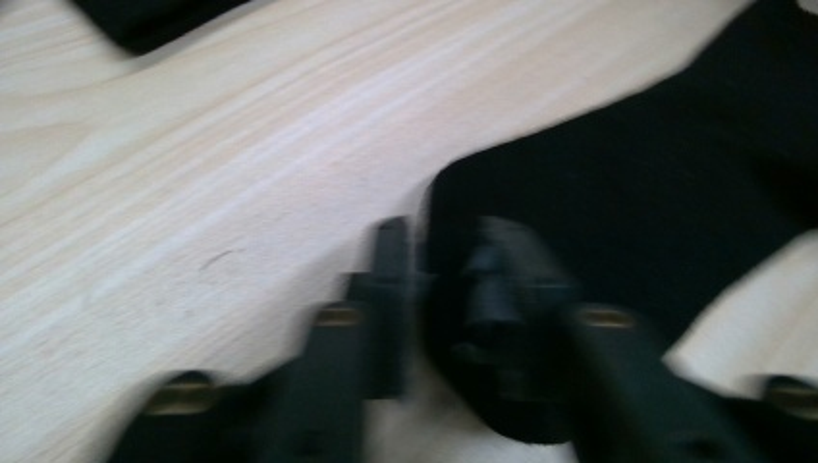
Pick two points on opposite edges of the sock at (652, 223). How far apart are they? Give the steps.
Actual span ≈ 7.7 cm
Edges: (569, 122), (713, 298)
Span in the image = √((713 − 569)² + (298 − 122)²) = 227 px
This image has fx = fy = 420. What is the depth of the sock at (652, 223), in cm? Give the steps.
Depth = focal length × actual span ÷ span in the image = 420 × 7.7 ÷ 227 = 14.2 cm
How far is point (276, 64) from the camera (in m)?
0.147
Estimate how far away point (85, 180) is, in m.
0.119
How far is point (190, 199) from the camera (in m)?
0.122
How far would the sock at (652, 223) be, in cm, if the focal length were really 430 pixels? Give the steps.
Depth = focal length × actual span ÷ span in the image = 430 × 7.7 ÷ 227 = 14.6 cm
